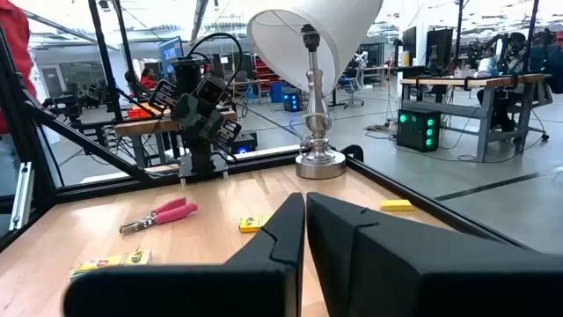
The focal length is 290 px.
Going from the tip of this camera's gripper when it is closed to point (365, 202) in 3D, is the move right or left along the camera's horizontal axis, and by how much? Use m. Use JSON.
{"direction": "right", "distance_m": 0.152}

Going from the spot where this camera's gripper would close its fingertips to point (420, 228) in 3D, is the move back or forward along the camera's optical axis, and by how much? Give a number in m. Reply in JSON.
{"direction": "back", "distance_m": 0.047}

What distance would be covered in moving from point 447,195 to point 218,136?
7.674 ft

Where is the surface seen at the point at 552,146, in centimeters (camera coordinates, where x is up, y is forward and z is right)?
(12.1, 321.0, 307.7)

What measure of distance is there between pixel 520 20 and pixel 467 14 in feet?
1.766

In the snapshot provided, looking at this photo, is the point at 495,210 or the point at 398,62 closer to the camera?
the point at 495,210

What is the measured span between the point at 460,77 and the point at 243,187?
9.912ft

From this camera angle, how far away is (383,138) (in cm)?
402.0

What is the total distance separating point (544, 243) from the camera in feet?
5.705

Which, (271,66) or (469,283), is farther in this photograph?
(271,66)

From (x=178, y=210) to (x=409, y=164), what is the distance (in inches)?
117.75

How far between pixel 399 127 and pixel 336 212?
12.585 ft

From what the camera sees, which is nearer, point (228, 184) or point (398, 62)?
point (228, 184)

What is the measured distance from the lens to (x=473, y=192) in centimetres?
238.4

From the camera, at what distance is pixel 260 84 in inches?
223.99

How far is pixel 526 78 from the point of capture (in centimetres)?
265.3

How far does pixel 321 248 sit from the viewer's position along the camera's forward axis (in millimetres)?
89

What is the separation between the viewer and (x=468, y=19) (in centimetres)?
338.8

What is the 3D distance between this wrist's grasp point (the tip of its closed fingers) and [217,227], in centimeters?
42.2

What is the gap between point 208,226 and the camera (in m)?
0.502

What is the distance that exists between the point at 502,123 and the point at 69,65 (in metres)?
5.831

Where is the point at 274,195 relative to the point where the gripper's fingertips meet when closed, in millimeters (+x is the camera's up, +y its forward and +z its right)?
(-62, 502, -24)

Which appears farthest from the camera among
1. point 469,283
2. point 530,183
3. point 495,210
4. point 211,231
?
point 530,183

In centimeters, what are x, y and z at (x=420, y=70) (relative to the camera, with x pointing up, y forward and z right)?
(109.6, 361.0, 177.4)

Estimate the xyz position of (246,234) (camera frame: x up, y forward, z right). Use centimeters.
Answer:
(-12.7, 47.1, -5.5)

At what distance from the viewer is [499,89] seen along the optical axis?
3.035m

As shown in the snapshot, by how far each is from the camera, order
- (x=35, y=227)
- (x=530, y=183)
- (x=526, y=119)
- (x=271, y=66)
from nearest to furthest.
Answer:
(x=35, y=227), (x=271, y=66), (x=530, y=183), (x=526, y=119)
